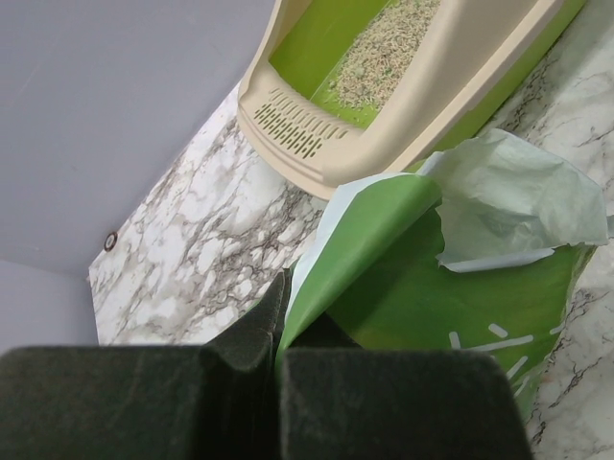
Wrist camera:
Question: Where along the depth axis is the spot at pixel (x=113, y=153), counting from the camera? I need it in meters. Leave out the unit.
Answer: 0.648

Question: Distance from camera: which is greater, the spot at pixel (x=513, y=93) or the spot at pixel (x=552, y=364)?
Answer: spot at pixel (x=513, y=93)

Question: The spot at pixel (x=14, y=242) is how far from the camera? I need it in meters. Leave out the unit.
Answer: 0.655

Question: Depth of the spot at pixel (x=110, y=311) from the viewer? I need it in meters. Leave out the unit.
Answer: 0.636

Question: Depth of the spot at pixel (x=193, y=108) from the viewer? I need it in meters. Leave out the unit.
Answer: 0.665

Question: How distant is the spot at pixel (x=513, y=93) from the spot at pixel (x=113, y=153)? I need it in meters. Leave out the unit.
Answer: 0.610

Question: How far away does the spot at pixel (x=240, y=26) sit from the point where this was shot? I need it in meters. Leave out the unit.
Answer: 0.617

